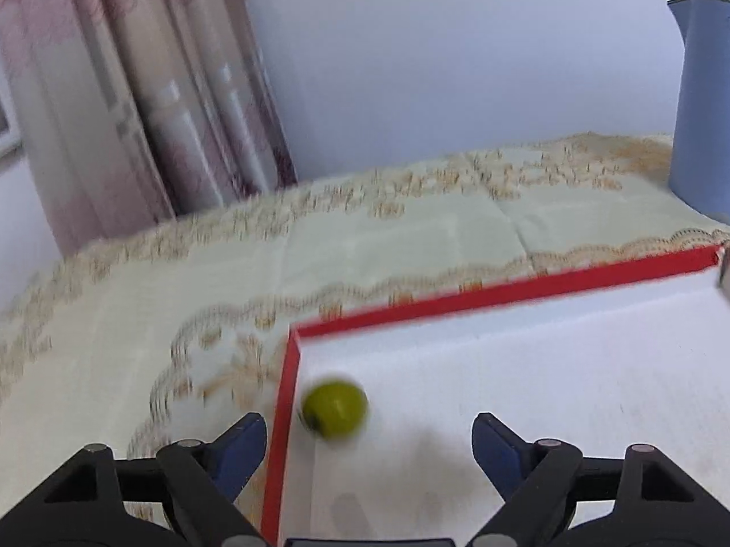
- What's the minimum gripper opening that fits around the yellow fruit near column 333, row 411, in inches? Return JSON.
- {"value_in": 1.4}
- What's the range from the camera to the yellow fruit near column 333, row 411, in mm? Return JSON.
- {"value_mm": 214}
